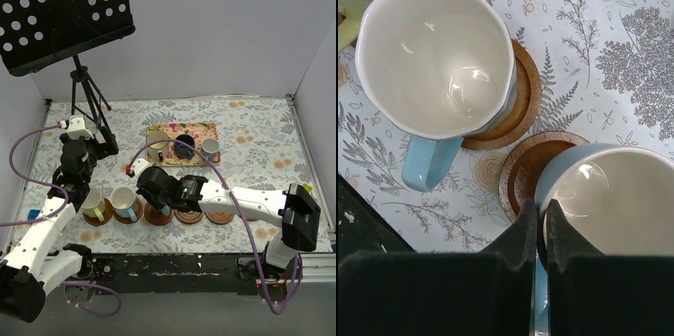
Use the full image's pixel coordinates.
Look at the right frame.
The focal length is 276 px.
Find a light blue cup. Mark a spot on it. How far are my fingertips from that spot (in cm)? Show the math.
Where the fingertips would meet: at (543, 206), depth ≈ 14.9 cm
Light blue cup: at (434, 63), depth ≈ 21.1 cm
Ahead = object depth - fingertip depth = 21.1 - 14.9 = 6.2 cm
Right of the fingertips ≈ -8.5 cm
Down from the fingertips ≈ -10.2 cm
Total distance = √(ahead² + right² + down²) = √(6.2² + (-8.5)² + (-10.2)²) = 14.7 cm
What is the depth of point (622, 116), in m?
0.275
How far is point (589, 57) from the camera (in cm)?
26.6
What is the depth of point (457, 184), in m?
0.271
